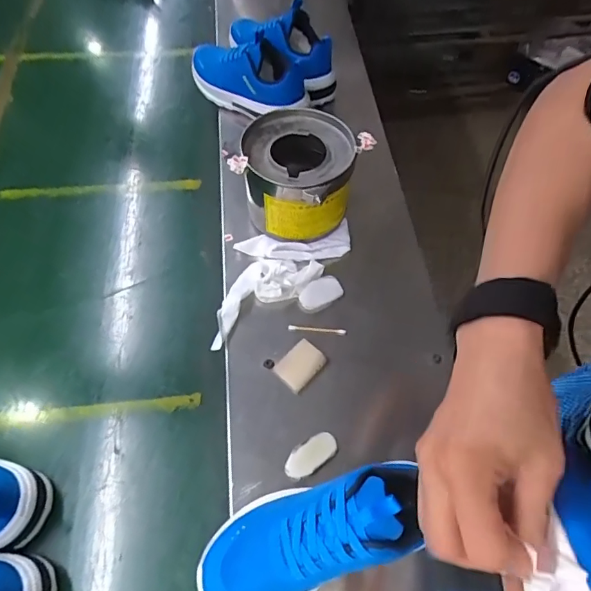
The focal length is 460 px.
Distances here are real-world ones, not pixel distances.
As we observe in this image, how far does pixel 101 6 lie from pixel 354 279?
0.953m

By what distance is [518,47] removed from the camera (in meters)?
1.710

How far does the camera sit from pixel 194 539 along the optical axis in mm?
463

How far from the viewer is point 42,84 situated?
145.4cm

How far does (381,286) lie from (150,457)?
345mm

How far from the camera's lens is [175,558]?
0.458 metres

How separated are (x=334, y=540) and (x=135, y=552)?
8.62 inches

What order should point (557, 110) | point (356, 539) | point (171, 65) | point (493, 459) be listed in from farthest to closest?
point (171, 65) → point (356, 539) → point (557, 110) → point (493, 459)

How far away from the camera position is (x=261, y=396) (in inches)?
20.45

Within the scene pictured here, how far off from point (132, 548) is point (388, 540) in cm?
26.3

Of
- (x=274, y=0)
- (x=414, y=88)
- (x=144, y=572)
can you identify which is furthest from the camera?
(x=414, y=88)

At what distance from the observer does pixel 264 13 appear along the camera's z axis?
1054 mm

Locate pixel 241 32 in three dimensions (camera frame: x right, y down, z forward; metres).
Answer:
(-0.092, -0.451, 0.796)

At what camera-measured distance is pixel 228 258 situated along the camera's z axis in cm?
61.5

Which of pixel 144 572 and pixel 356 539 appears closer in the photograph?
pixel 356 539

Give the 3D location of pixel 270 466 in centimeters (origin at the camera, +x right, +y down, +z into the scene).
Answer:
(-2.6, 18.2, 48.7)

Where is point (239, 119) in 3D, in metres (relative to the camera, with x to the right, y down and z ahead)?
(-0.092, -0.292, 0.767)

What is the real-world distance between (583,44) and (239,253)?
1789 mm

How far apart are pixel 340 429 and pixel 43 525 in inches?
12.63

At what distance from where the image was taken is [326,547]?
0.367 meters

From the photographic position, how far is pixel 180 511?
0.473m

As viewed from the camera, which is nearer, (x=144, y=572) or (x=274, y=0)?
(x=144, y=572)
